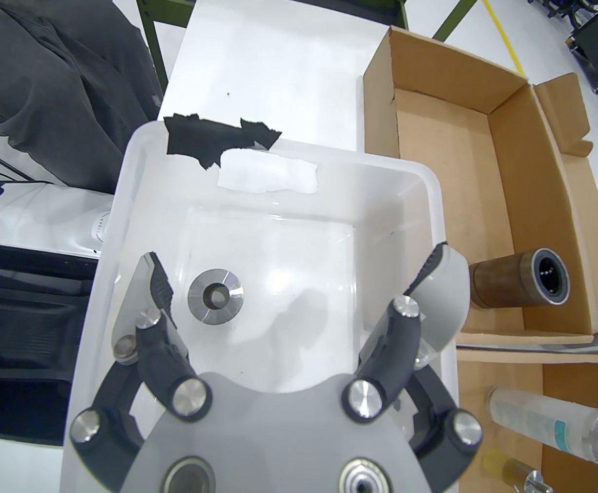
The surface at (123, 153) closer than the surface at (206, 351)? (yes/no) no
Need depth of the surface at (457, 74) from the camera. No need to be exact. Don't use digits. twenty-eight centimetres
At what distance from the camera does the surface at (230, 121) appear? No need to be exact. Don't use digits. twenty-five centimetres
Assess if the surface at (293, 355) is at a larger distance from the camera than the surface at (384, 183). (yes/no) yes
please estimate depth for the surface at (245, 377)
No need to be exact. Don't use digits. twenty centimetres
How far are the surface at (230, 121) and the surface at (384, 183) from each other? No need to be exact. Don't use digits. eighteen centimetres
